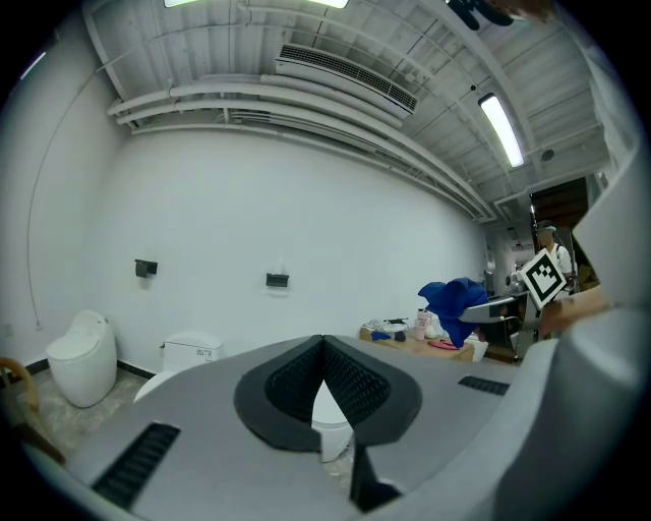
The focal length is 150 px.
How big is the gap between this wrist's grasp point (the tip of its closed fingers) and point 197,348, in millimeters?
1085

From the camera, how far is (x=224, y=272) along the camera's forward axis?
1057mm

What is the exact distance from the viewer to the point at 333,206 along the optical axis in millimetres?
1385

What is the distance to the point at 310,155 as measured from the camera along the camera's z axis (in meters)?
1.358

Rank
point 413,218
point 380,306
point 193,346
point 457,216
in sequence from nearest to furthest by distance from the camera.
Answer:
point 193,346
point 380,306
point 413,218
point 457,216

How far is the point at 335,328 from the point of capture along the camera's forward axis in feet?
4.254

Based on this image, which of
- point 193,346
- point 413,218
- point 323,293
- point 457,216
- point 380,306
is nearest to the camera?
point 193,346

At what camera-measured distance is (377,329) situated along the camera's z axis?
1.261 meters

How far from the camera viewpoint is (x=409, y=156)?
135.7 cm

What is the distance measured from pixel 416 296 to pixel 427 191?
154.4cm

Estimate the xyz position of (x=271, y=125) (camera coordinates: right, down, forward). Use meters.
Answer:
(-0.517, -1.367, 1.200)

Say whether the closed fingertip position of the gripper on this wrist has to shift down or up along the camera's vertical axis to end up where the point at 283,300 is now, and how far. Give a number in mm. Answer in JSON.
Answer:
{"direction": "down", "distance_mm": 257}

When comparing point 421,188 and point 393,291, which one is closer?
point 393,291

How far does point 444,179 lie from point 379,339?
211.7cm

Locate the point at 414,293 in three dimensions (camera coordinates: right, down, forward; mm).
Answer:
(1083, 377, 1639)

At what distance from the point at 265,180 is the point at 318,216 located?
0.564 meters

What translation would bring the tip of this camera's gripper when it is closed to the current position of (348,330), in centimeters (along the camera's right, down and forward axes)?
(22.8, 57.8, 122.5)

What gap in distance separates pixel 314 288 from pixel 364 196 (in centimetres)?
106.4

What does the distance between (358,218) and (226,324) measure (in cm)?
148.9

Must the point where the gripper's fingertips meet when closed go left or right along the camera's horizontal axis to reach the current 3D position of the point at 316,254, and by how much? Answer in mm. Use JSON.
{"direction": "left", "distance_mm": 58}

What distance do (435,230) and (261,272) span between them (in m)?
2.270

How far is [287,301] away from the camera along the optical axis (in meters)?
1.191

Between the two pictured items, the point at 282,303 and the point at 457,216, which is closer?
the point at 282,303

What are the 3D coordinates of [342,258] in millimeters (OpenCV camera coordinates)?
(176, -24, 1371)

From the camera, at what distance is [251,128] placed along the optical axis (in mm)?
1100

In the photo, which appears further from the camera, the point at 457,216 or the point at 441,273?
the point at 457,216

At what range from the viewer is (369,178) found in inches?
61.46
